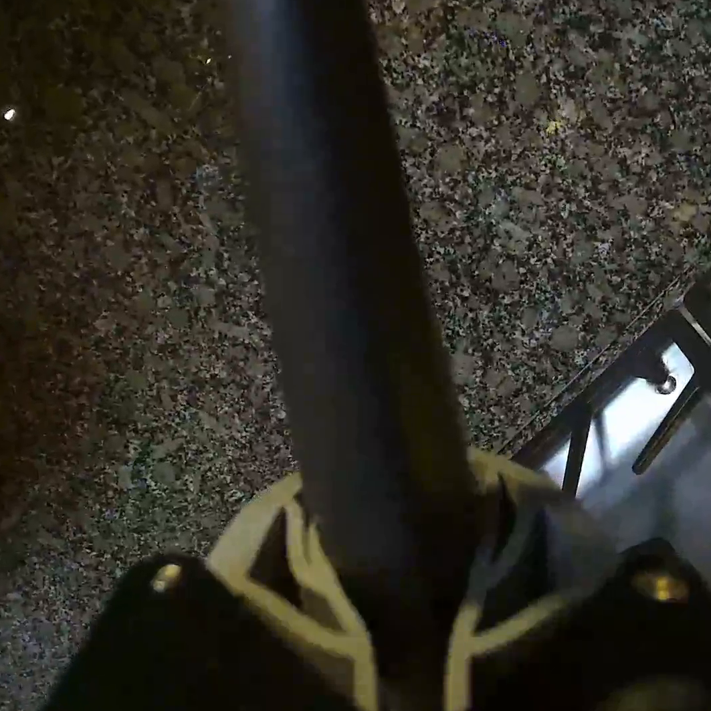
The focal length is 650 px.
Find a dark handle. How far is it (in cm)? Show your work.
Position in the image: (370, 404)
Endpoints: (270, 321), (423, 283)
Apparent span = √((423 - 270)² + (321 - 283)²) = 158 px
Real span ≈ 2.1 cm
Depth = focal length × real span / apparent span = 650 × 2.1 / 158 = 8.6 cm
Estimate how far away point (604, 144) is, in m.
0.450
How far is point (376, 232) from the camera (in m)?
0.081
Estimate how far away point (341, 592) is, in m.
0.081
